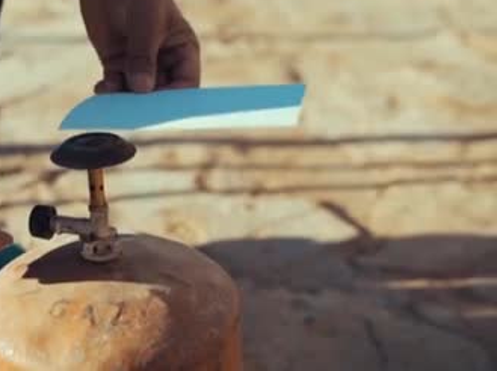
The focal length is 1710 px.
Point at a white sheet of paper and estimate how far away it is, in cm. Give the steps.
Position in the image: (191, 109)
Edges: (64, 118), (299, 103)
Span in the image = sqrt((299 - 64)^2 + (118 - 103)^2) = 235 px
Real span ≈ 21.0 cm
Distance = focal length * real span / span in the image = 1710 * 21.0 / 235 = 152.8 cm
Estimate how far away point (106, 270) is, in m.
1.53
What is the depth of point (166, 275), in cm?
152.9
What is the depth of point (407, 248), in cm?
211.2
